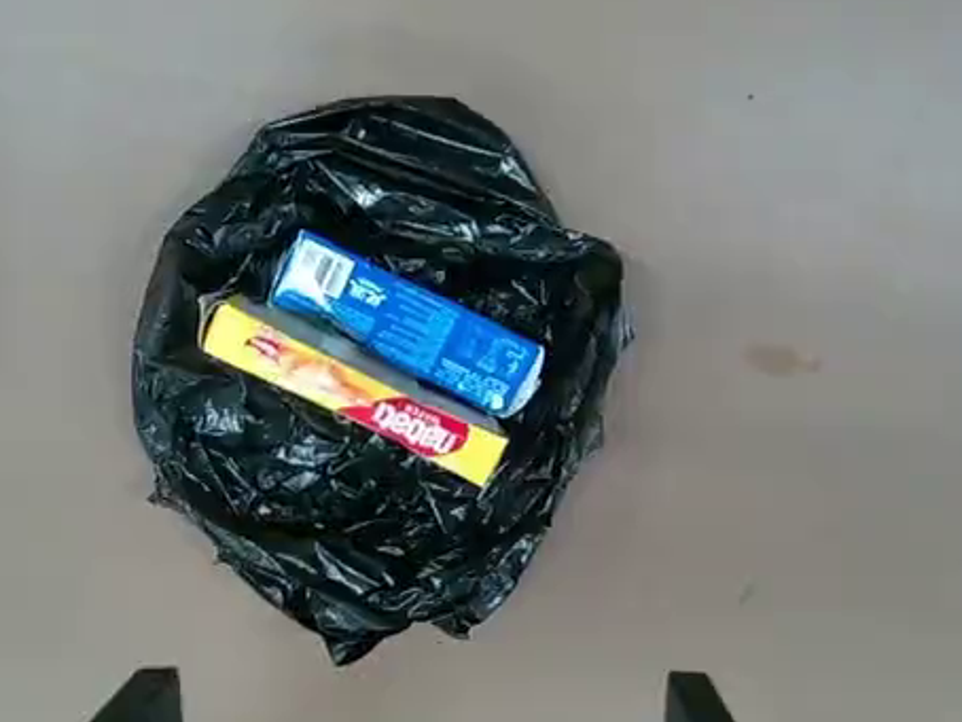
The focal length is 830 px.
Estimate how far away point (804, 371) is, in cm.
64.0
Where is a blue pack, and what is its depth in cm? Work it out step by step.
Location: (405, 327)
Endpoints: (281, 262), (535, 389)
Apparent size = sqrt((535 - 281)**2 + (389 - 262)**2) = 284 px
Actual size ~ 18.5 cm
Depth = focal length * actual size / apparent size = 830 * 18.5 / 284 = 54.1 cm
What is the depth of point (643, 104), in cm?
56.4
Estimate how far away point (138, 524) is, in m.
0.621
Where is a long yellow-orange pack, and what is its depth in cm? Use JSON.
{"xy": [352, 392], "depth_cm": 50.8}
